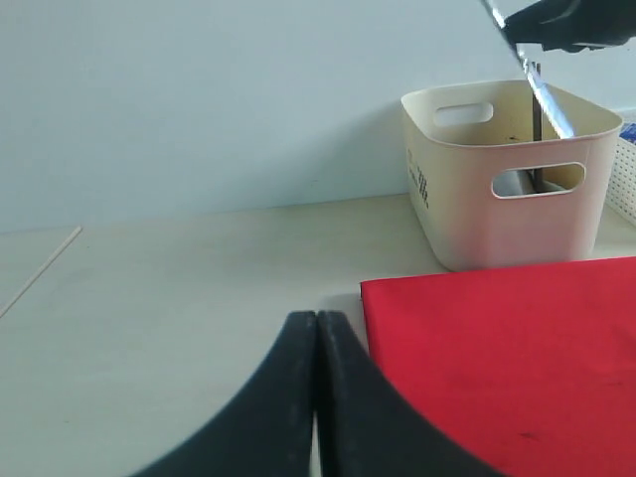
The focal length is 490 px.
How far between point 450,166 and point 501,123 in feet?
0.804

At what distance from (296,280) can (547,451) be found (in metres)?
0.284

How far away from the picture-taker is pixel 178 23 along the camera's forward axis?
1.866 feet

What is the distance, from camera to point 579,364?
0.359 metres

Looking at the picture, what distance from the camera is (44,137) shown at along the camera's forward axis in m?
0.627

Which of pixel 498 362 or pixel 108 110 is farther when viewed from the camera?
pixel 108 110

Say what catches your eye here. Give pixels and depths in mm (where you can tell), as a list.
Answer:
- silver table knife (546, 94)
- cream bin (466, 214): 455 mm

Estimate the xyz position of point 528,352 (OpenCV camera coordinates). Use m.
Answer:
(0.160, 0.103, 0.373)

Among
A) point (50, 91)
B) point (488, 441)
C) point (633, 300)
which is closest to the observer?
point (488, 441)

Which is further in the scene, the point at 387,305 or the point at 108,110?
the point at 108,110

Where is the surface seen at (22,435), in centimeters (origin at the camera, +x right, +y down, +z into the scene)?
(-22.1, 16.5, 37.1)

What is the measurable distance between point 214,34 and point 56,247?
0.346 meters

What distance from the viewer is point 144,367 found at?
0.425 m

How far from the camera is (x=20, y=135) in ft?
2.049

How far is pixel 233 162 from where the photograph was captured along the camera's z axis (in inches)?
25.78

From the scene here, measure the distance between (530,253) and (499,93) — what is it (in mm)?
250

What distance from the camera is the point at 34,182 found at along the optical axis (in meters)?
0.656

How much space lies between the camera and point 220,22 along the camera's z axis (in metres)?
0.570
